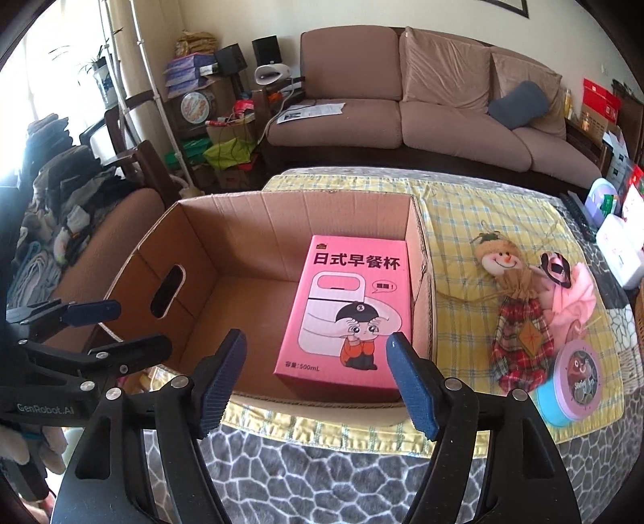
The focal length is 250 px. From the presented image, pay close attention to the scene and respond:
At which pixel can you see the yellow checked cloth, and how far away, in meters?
(455,226), 0.396 meters

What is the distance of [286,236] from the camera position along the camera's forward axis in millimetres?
295

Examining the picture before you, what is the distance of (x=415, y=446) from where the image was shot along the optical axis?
0.192 m

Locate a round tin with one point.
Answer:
(576, 379)

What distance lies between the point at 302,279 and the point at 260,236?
110 mm

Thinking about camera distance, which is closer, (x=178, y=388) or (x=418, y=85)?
(x=178, y=388)

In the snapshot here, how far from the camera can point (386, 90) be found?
1.149 m

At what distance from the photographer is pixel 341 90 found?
1.214 metres

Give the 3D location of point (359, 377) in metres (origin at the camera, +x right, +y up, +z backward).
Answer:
(0.030, -0.076, -0.159)

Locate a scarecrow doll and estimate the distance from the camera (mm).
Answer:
(511,298), 246 mm

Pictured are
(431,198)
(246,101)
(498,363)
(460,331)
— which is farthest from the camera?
(246,101)

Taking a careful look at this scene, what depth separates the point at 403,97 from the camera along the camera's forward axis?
44.36 inches

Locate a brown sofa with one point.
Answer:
(423, 109)

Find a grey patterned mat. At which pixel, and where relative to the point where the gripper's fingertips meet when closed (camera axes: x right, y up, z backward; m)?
(322, 476), offset (0.006, -0.176, -0.057)

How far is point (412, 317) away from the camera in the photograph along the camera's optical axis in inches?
7.31

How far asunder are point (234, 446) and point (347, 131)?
1059 millimetres

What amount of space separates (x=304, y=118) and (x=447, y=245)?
2.896 feet

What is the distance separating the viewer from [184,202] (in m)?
0.277

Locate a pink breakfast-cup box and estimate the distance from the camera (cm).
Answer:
(350, 310), 19.6 cm

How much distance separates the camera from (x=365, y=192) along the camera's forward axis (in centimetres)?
22.7

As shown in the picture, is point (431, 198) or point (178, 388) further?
point (431, 198)

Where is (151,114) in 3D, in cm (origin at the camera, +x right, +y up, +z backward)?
(-107.2, 99.7, -112.2)

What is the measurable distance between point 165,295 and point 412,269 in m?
0.291
